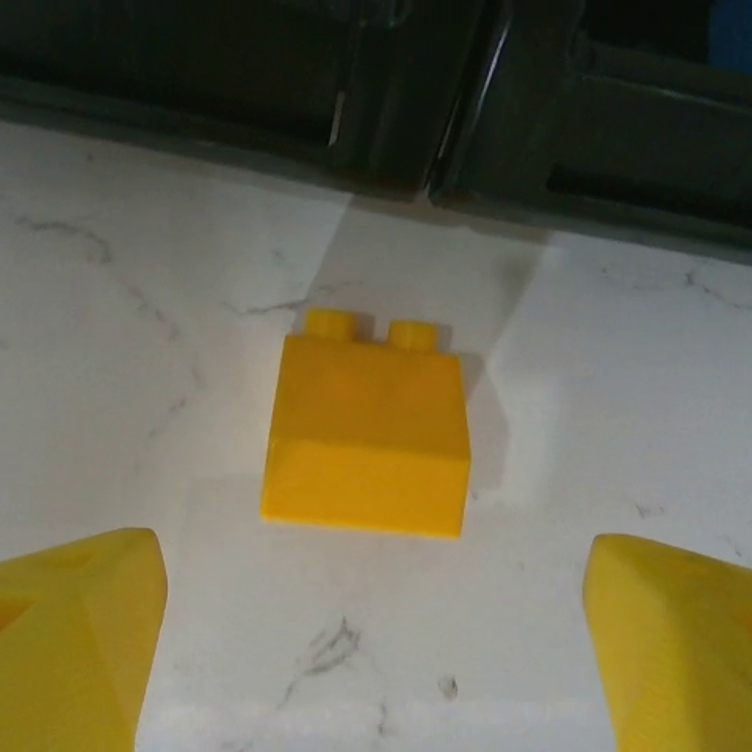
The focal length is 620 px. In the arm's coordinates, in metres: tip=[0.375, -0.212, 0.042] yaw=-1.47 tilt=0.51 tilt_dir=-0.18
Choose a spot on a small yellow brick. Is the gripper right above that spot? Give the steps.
Small yellow brick: pixel (367, 431)
Going straight down, the gripper lands at: (353, 514)
Error right in the image: about -0.001 m
Error up in the image: about 0.021 m
Image right, in the arm's axes = (cos(yaw), sin(yaw)) = (cos(-1.47), sin(-1.47)) = (0.101, -0.995)
Image up, in the arm's axes = (-sin(yaw), cos(yaw)) = (0.995, 0.101)
Move = error right * image right + error up * image up = -0.001 * (0.101, -0.995) + 0.021 * (0.995, 0.101) = (0.021, 0.003) m
Target = tip + move = (0.375, -0.212) + (0.021, 0.003) = (0.396, -0.209) m
Distance to move = sqrt(0.021^2 + 0.003^2) = 0.021 m
Lined up (within 0.02 m)? 0.021 >= 0.02, so no
